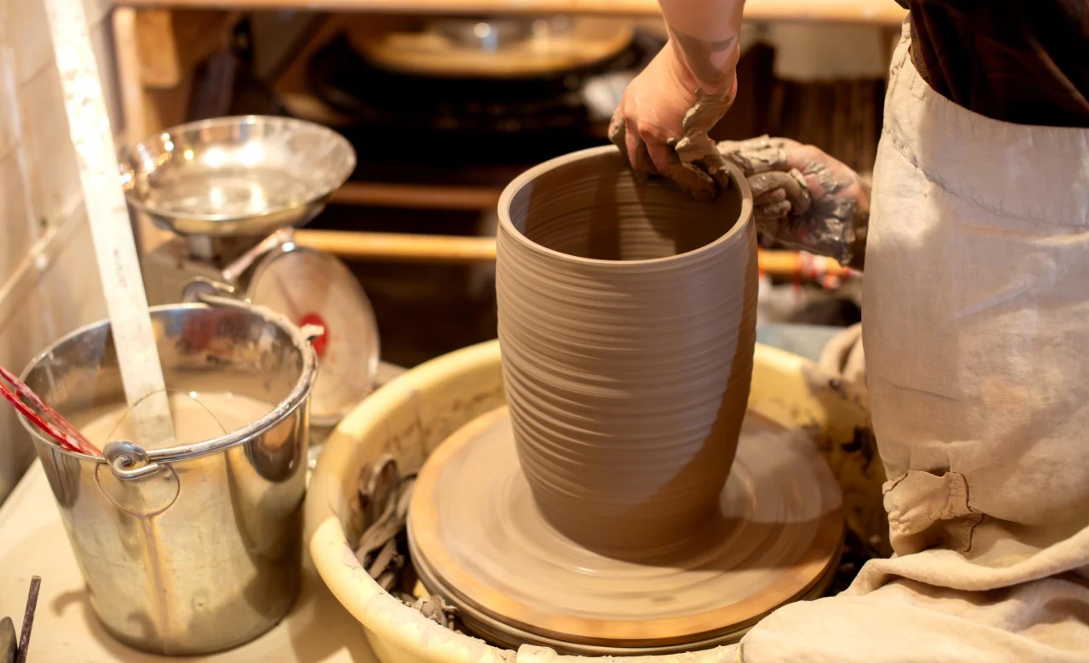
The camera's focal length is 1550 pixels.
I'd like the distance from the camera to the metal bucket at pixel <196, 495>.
116.2 cm
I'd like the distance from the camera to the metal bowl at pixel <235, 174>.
157.2 cm
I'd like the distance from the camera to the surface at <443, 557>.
121.8 cm
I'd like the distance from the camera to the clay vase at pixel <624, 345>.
110.9 cm
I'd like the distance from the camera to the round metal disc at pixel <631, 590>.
118.9 cm
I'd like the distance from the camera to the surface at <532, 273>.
111.8 cm
